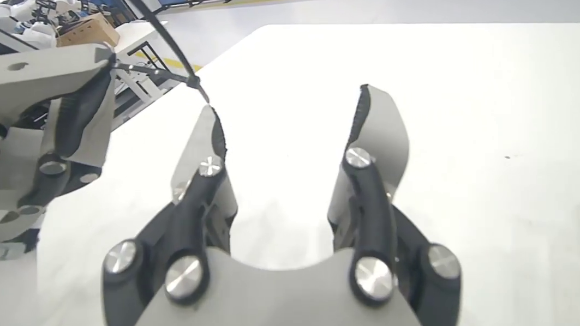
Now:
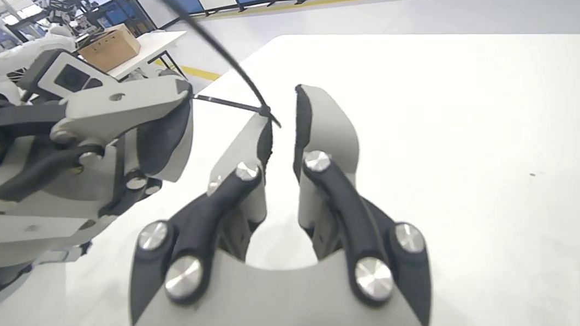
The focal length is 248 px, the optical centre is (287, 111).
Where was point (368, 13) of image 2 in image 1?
[354, 6]
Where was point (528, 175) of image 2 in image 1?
[504, 159]
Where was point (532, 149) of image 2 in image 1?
[507, 133]
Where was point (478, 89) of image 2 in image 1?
[458, 76]
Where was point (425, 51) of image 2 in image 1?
[407, 40]
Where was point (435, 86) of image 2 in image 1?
[416, 74]
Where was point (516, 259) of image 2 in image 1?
[491, 238]
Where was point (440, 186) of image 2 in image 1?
[420, 171]
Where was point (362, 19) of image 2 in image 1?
[347, 12]
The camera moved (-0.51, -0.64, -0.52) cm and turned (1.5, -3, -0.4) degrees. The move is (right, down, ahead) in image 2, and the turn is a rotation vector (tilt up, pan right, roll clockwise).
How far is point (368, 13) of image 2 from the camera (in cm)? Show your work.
Same point in image 1: (354, 6)
Lens distortion: small
With the camera's turn undone = (354, 6) rotated by (-1.5, 3, 0.4) degrees = (368, 13)
Disparity in x = 368 - 368 = 0 px, too small to triangulate
Estimated depth ≈ 195.0 cm
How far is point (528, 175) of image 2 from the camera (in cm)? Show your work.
Same point in image 1: (504, 159)
Lens distortion: small
With the camera's turn undone = (504, 159) rotated by (-1.5, 3, 0.4) degrees = (529, 170)
Disparity in y = 170 - 175 = -5 px, too small to triangulate
Estimated depth ≈ 20.0 cm
